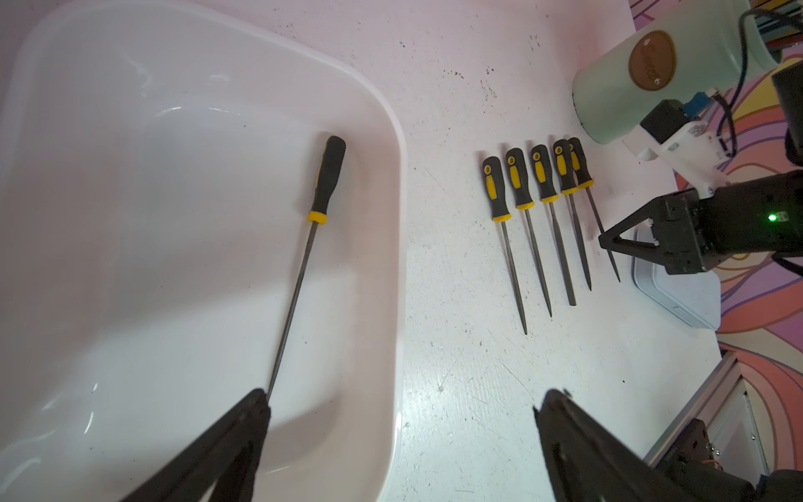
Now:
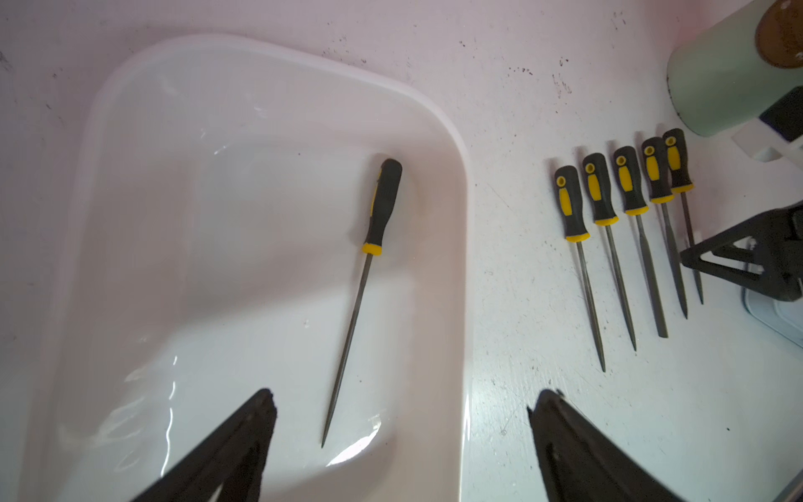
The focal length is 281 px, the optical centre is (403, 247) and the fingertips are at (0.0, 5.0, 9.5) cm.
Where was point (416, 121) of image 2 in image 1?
[360, 103]
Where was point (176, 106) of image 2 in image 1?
[117, 62]
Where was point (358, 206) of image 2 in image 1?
[304, 178]
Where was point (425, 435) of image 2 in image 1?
[369, 392]
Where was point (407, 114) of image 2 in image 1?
[353, 96]
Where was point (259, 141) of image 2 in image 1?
[205, 110]
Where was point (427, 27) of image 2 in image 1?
[370, 26]
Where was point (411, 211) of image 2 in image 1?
[354, 185]
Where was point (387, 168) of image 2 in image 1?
[331, 144]
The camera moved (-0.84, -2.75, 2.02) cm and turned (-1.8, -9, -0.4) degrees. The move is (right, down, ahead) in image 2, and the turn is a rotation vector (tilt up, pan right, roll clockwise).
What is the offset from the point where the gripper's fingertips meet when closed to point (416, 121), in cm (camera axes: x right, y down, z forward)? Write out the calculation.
Match in image 1: (360, 103)
Lens distortion: small, but non-square pixels can throw off triangulation
Depth by eye ≈ 15.7 cm
Right of the camera ≈ 0.7 cm
Down from the camera ≈ -6.6 cm
From the fingertips = (right, down, depth) - fingertips = (0.7, -6.6, 15.7) - (0.0, 5.0, 9.5) = (0.7, -11.6, 6.2) cm
Would closing now pinch that exact spot? no
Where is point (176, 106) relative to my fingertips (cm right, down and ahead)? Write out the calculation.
Match in image 1: (117, 62)
Lens distortion: small
With the camera's turn undone = (117, 62) rotated by (1.8, 9, 0.4) degrees = (192, 73)
Disparity in y = 73 - 106 = -33 px
Pixels from centre = 73 - 247 = -174 px
Depth = (focal length × move down - pixels from centre × move ahead) / disparity = (281 × (-2.75) - (-174) × 2.02) / (-33) = (-772.75 - (-351.48)) / (-33) = -421.27 / (-33) = 12.8 cm
Right of the camera ≈ -10.4 cm
Down from the camera ≈ -6.0 cm
From the fingertips = (right, down, depth) - fingertips = (-10.4, -6.0, 12.8) - (0.0, 5.0, 9.5) = (-10.4, -11.0, 3.3) cm
Would closing now pinch that exact spot? no
